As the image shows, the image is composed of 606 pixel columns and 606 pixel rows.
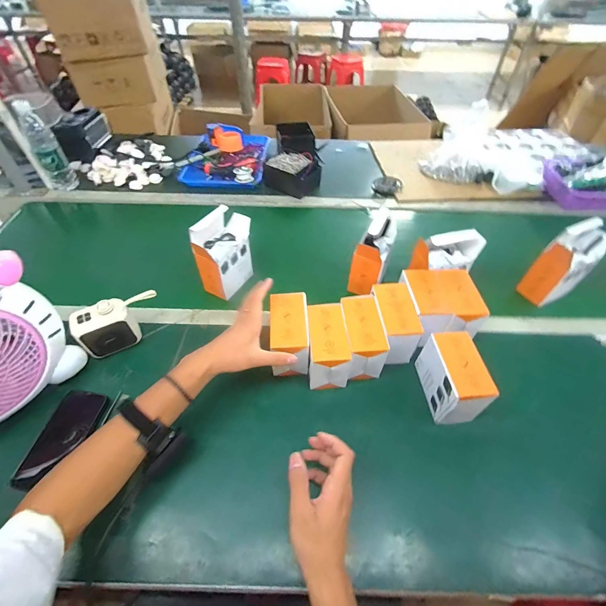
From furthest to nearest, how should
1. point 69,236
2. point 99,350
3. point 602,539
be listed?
point 69,236 > point 99,350 > point 602,539

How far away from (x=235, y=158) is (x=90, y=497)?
40.87 inches

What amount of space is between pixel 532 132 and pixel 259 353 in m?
1.541

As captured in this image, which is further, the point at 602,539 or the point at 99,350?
the point at 99,350

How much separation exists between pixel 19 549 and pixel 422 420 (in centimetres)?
52.0

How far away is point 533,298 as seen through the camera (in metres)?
0.699

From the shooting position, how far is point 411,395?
551 millimetres

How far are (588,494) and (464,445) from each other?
16.7 cm

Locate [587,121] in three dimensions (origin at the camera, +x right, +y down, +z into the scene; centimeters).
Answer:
(176.2, -112.3, 197.3)

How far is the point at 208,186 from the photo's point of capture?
1018 mm

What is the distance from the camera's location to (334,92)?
80.83 inches

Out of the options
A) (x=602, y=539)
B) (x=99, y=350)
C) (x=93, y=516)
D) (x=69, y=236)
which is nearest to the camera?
(x=93, y=516)

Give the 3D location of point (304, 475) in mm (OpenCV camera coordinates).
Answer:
(1, 206, 381)

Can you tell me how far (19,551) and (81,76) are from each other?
72.23 inches

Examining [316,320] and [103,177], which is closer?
[316,320]

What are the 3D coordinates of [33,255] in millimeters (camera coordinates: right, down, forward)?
(-828, -145, 981)

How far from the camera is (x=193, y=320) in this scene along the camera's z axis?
66.9 cm

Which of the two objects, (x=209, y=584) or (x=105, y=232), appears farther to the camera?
(x=105, y=232)

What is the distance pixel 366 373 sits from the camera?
56.1 centimetres

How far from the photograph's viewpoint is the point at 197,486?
0.465 metres

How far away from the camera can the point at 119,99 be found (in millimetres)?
1549

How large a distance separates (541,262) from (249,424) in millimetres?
670

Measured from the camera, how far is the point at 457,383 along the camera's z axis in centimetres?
46.9
